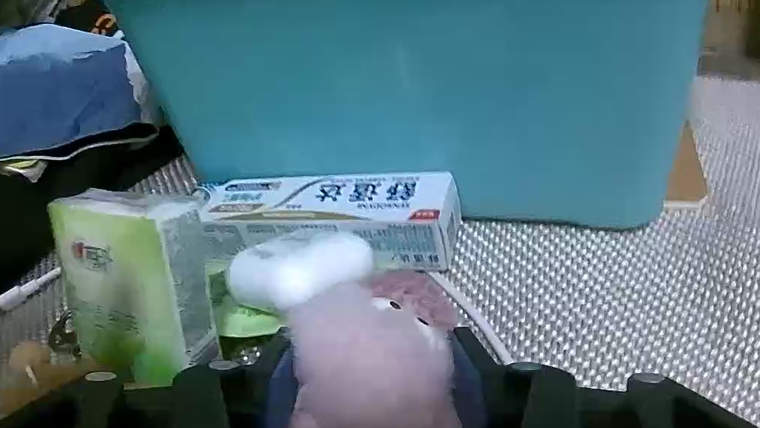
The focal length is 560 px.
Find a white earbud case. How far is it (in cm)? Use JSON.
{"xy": [306, 266], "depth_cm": 16.9}
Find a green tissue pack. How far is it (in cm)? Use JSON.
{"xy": [133, 281], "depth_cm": 14.7}
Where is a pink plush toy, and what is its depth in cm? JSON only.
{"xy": [373, 371], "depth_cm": 12.0}
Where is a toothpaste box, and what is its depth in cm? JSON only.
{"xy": [343, 214], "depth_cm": 20.8}
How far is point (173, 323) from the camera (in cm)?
15.1
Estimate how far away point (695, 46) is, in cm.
15.5
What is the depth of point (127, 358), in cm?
15.6
